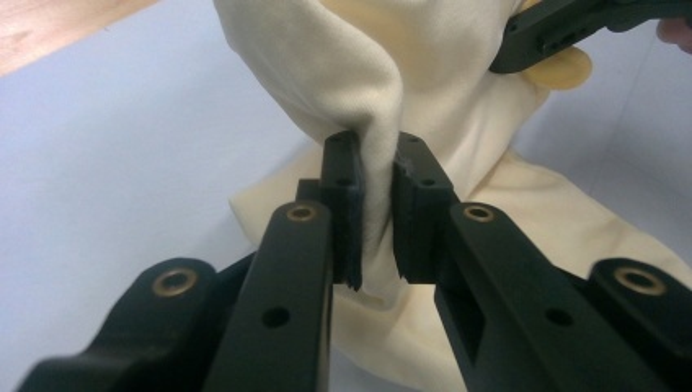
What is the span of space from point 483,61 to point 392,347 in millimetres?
114

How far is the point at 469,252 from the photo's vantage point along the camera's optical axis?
67 mm

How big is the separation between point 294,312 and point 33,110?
0.706ft

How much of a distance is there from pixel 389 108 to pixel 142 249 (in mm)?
133

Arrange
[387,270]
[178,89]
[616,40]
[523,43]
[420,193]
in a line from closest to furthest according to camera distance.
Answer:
[420,193] → [387,270] → [523,43] → [178,89] → [616,40]

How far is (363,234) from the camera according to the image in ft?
0.34

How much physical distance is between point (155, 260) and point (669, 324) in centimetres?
17.3

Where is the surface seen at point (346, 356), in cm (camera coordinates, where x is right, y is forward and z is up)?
(0.1, 15.0, -6.9)

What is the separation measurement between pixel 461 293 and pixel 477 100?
92 mm

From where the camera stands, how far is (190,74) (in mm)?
213

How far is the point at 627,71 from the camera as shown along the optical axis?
0.916ft

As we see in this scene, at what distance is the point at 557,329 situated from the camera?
49mm

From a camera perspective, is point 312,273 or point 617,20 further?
point 617,20

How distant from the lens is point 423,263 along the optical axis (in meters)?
0.09

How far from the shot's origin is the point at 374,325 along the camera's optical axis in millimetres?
145

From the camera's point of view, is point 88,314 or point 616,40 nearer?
point 88,314

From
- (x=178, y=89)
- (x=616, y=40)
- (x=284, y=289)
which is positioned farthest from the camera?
(x=616, y=40)

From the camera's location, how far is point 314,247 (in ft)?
0.22

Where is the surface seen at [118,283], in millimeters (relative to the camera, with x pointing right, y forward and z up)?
(-99, 153, -38)

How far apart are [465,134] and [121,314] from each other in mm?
136

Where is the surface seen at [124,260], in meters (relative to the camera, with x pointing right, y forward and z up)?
(-0.099, 0.158, -0.029)

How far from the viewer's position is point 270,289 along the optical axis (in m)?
0.06

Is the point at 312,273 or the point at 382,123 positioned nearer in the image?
the point at 312,273
